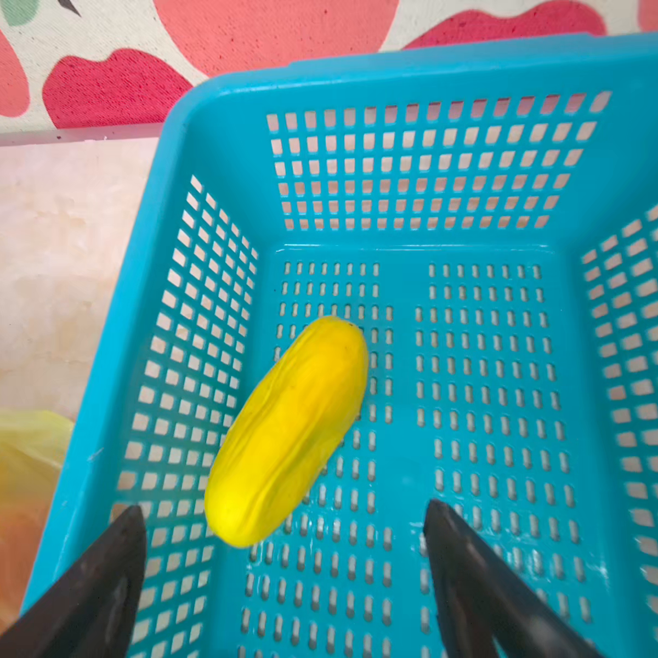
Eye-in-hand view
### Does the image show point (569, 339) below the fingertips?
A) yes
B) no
B

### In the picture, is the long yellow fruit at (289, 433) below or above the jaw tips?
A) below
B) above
B

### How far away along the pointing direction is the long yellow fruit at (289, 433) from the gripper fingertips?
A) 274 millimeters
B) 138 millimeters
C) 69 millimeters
C

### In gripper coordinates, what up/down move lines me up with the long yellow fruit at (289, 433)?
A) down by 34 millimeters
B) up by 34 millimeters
A

